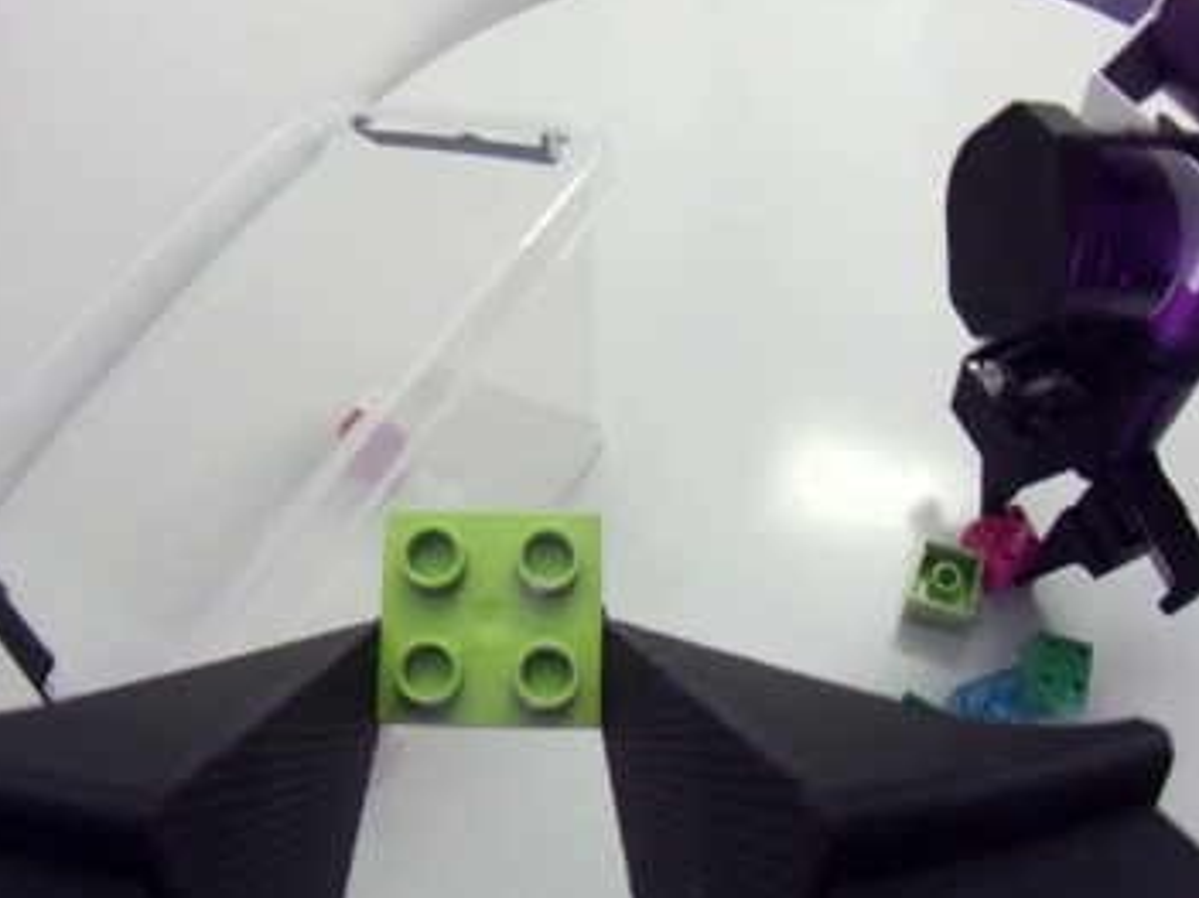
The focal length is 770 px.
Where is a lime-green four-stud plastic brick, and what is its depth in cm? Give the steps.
Position in the image: (493, 575)
Edges: (382, 616), (601, 621)
Span in pixels = √((601 - 382)² + (621 - 616)²) = 219 px
True span ≈ 2.9 cm
Depth = focal length · true span / span in pixels = 770 · 2.9 / 219 = 10.2 cm
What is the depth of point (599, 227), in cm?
52.8
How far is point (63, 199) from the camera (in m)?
0.524
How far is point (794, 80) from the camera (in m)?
0.594
